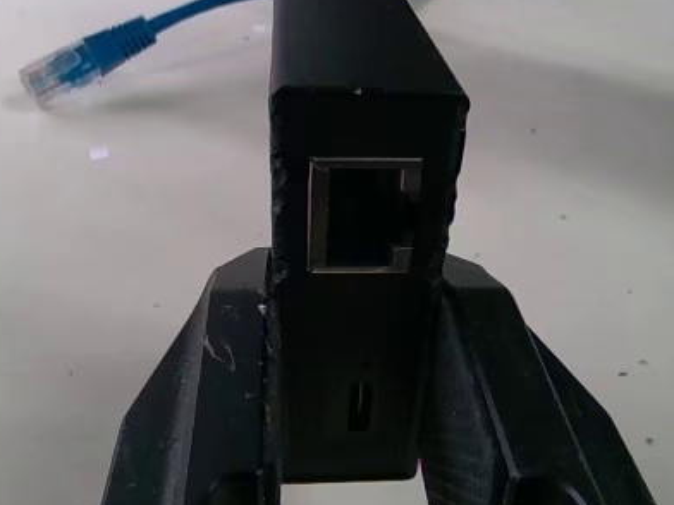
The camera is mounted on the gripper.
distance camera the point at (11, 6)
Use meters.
around 0.278 m
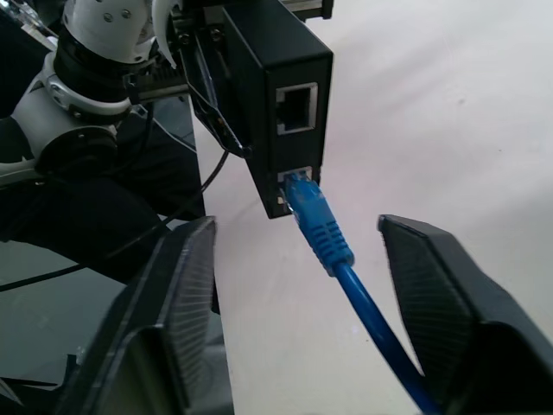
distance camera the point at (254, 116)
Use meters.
around 0.105 m
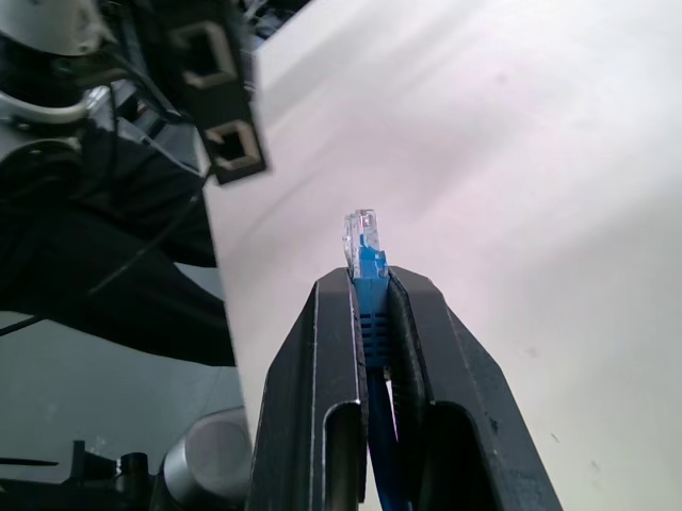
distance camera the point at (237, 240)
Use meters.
around 0.325 m
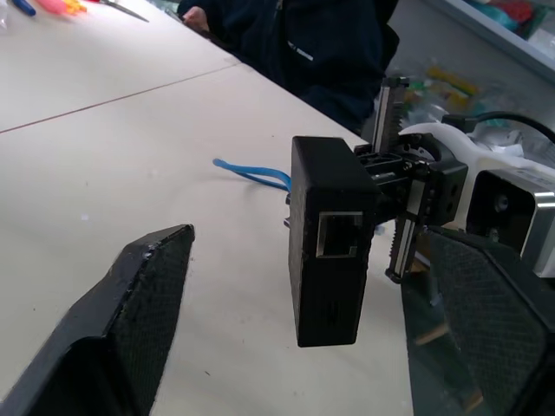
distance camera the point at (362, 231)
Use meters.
around 0.105 m
